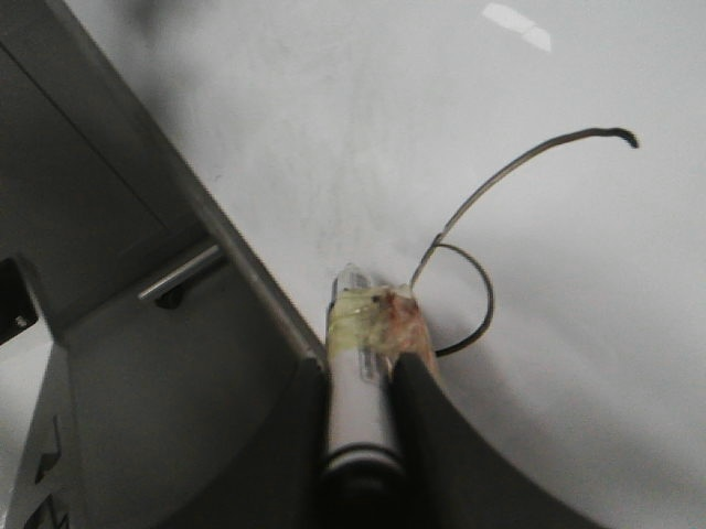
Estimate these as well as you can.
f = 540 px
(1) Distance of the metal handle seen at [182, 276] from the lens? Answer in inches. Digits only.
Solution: 52.8
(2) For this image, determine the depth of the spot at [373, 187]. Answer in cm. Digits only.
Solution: 24.5
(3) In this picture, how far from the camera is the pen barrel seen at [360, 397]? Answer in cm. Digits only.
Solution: 9.9
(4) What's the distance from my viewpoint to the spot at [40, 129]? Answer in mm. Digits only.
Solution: 1014
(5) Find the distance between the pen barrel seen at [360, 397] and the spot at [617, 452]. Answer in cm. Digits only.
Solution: 11.9
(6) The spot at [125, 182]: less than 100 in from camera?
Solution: yep
